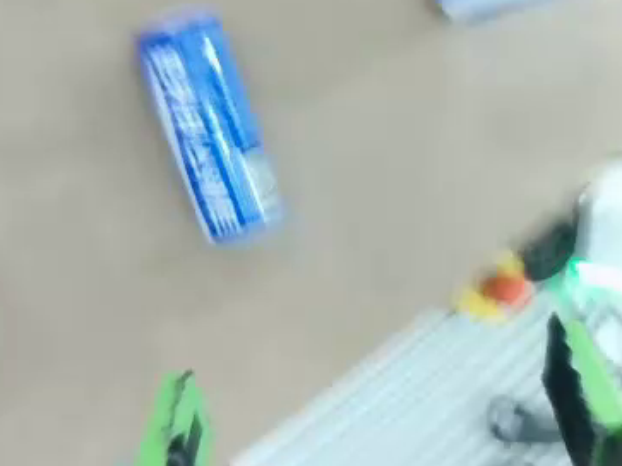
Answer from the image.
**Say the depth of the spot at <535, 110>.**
52.1 cm

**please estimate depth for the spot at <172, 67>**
33.4 cm

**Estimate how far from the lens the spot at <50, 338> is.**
35.6 cm

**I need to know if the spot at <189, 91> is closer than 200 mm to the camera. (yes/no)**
no

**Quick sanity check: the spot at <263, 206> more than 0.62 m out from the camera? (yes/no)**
no

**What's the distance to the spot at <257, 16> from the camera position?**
40.1 cm

